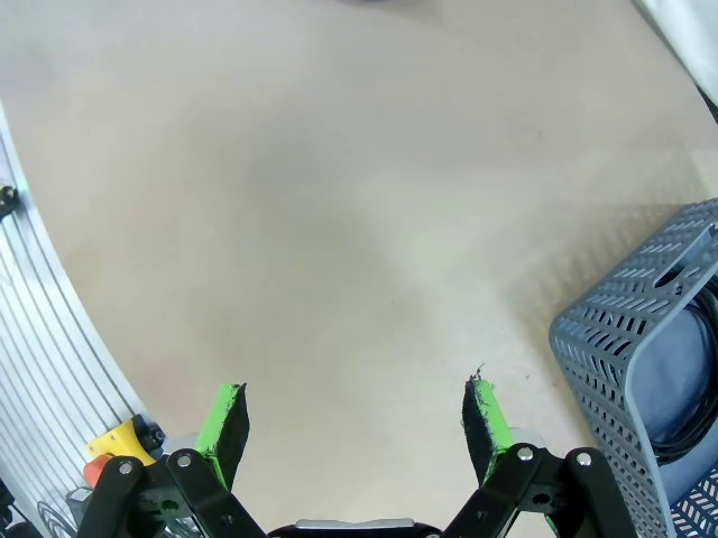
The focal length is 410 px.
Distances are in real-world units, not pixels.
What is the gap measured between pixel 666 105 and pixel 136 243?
0.480 m

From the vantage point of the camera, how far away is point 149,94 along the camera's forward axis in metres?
0.288

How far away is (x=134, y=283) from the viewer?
11.74 inches

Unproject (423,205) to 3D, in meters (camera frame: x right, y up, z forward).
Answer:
(0.046, 0.052, 0.286)

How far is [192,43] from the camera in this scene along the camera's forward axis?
0.284 m

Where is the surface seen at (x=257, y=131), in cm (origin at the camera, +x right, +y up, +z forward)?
(-7.7, 11.0, 28.7)

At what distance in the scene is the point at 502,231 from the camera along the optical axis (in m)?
0.284

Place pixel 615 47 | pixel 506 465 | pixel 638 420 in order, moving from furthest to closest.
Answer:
pixel 615 47 > pixel 638 420 > pixel 506 465

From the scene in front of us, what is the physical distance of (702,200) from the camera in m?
0.273

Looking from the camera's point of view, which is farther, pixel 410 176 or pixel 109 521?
pixel 410 176

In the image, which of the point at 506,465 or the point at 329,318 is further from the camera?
the point at 329,318

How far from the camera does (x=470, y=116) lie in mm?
280

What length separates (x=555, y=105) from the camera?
0.906ft

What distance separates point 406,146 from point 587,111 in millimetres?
156

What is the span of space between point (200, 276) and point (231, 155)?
9.5 centimetres

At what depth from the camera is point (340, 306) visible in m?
0.292

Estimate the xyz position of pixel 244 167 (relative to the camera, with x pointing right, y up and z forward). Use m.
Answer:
(-0.086, 0.083, 0.289)

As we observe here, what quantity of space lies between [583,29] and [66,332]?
698mm

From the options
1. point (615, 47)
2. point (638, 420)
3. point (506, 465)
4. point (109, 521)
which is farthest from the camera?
point (615, 47)

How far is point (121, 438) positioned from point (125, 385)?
3.10 inches

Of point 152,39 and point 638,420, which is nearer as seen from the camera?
point 638,420

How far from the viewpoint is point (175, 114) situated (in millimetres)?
288

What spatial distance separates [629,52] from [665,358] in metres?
0.277
